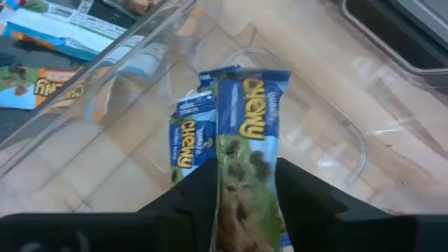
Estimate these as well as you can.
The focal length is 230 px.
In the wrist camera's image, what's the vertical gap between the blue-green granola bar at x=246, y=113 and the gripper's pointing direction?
1.1 in up.

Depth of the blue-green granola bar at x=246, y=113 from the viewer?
3.8 in.

